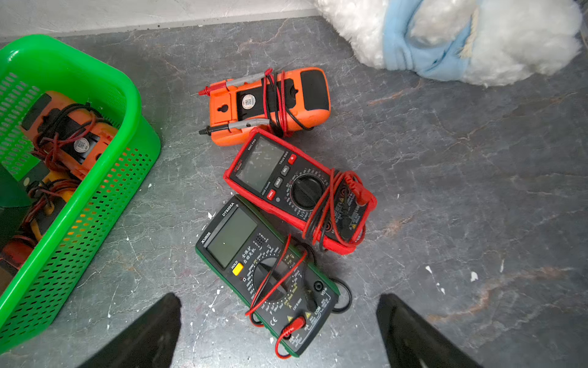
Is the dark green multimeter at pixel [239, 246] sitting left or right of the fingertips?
left
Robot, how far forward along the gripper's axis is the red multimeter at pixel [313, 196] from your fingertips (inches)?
5.2
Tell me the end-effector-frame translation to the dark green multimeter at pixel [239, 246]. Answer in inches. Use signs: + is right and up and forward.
-2.1, -3.3, 5.0
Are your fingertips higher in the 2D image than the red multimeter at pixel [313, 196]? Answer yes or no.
no
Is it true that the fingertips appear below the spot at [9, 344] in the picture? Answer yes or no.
no
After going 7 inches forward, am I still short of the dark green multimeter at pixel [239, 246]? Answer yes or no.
no
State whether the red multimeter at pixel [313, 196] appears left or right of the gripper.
right
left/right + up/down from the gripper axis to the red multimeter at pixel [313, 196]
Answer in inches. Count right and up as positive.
1.2, -0.9
